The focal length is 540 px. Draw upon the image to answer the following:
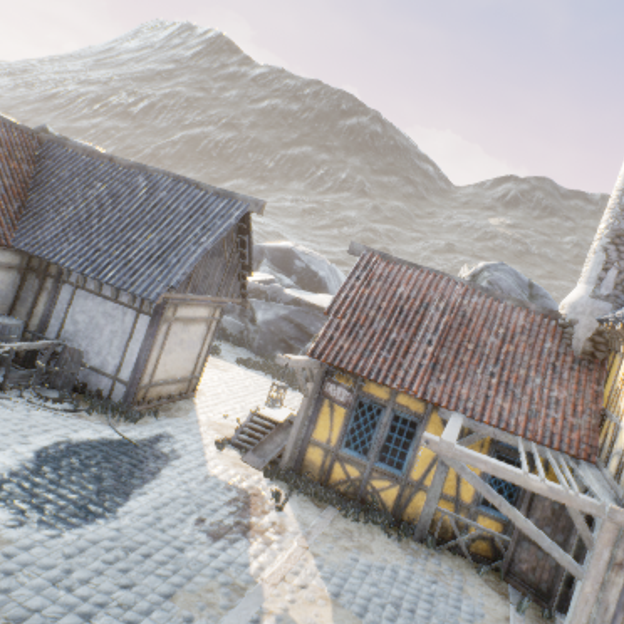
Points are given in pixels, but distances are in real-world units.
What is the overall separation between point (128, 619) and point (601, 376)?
10267mm

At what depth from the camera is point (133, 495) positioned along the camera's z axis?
414 inches

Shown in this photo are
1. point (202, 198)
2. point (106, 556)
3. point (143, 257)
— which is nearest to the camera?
point (106, 556)

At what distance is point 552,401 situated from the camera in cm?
1153

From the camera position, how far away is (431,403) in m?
11.7

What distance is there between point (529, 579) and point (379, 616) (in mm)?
3852

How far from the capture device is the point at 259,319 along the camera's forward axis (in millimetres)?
26459

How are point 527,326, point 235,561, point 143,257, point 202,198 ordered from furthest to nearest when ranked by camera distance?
point 202,198 > point 143,257 > point 527,326 > point 235,561

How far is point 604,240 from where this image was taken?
12424mm

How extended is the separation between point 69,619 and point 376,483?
6799mm

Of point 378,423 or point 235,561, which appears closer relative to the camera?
point 235,561

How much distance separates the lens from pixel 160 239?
47.0 feet

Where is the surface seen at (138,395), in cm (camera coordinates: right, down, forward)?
(-422, 201, 1444)

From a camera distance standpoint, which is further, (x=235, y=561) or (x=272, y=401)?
(x=272, y=401)

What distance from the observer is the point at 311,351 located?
12633 mm

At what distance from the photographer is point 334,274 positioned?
40734 millimetres

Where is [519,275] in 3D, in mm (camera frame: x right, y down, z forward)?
(8875, -1547, 21816)

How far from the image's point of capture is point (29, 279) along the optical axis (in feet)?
50.5

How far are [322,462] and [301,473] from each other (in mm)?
604

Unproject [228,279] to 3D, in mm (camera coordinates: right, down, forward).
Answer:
(-2366, -1032, 16501)

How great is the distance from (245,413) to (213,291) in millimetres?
3889

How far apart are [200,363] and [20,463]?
6.57 meters

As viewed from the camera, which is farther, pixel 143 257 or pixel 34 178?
pixel 34 178
